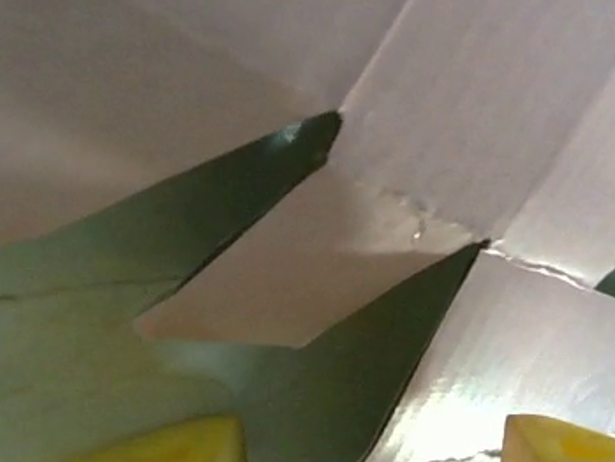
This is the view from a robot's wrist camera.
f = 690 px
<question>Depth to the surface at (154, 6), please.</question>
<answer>6.2 cm</answer>
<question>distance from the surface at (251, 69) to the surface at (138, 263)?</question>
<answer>2.4 cm</answer>
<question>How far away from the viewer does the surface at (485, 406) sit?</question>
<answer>12.1 cm</answer>
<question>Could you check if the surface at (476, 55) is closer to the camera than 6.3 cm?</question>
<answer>no</answer>
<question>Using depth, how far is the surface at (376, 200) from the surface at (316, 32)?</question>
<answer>2.5 cm</answer>
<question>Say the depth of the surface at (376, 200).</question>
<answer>8.8 cm</answer>
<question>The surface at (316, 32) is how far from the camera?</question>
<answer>7.2 cm</answer>
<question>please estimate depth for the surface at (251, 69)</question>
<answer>7.0 cm</answer>
